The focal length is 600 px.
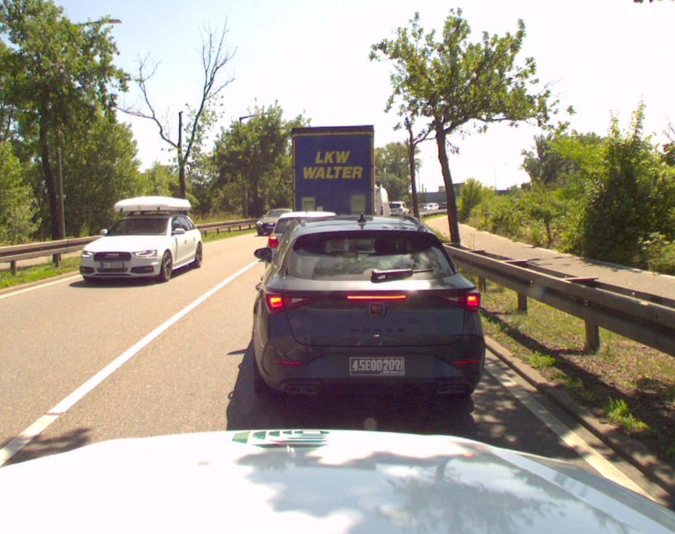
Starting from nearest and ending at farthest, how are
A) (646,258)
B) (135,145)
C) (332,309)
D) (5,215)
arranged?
(332,309) < (646,258) < (5,215) < (135,145)

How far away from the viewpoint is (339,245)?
4489mm

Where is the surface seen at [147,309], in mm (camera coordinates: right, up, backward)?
(-2943, -623, -8963)

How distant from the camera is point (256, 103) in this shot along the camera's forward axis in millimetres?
39283

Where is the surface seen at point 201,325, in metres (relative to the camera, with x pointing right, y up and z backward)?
(-1.82, -0.75, -7.79)

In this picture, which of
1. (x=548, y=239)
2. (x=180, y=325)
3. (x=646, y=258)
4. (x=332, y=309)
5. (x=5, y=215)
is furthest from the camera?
(x=5, y=215)

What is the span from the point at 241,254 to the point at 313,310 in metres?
15.8

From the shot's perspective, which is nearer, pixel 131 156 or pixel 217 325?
pixel 217 325

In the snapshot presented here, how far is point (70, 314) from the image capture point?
27.5ft

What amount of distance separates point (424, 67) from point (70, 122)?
9.79m

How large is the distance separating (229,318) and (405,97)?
10132mm

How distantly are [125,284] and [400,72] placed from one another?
310 inches

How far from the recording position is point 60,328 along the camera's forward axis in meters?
7.45

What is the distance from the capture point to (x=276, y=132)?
3878cm

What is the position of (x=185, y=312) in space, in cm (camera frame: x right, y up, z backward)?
(-228, -65, -872)

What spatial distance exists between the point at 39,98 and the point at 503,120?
12.2 meters

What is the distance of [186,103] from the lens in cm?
2618

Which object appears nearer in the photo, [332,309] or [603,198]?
[332,309]

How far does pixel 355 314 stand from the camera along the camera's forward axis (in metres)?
4.08

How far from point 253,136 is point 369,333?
34.7 meters

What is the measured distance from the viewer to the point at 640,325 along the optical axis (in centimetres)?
456

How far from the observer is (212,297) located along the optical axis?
1023cm

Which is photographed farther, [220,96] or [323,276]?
[220,96]
